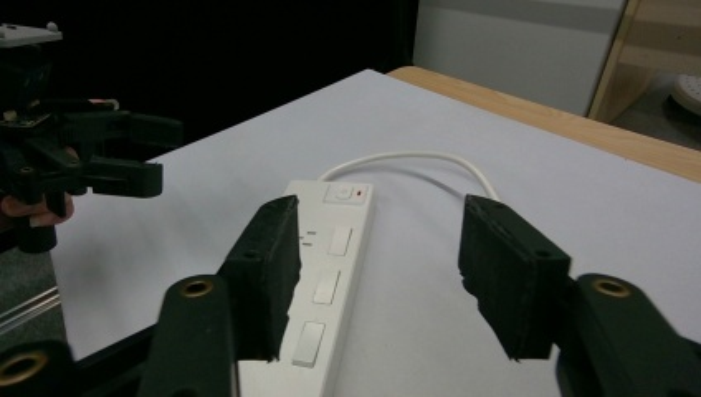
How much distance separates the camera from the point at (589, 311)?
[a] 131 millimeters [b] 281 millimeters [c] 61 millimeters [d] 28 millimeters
c
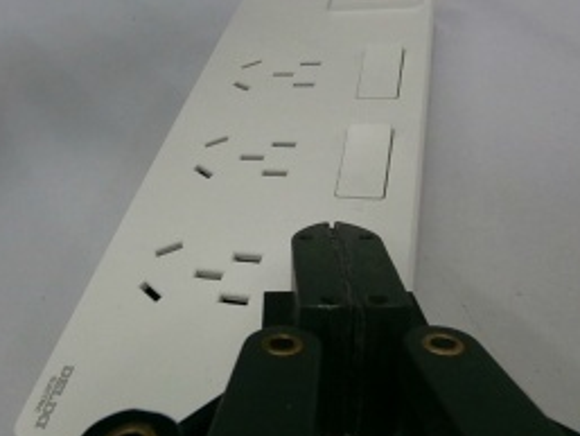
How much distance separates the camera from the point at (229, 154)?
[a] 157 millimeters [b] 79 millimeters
a
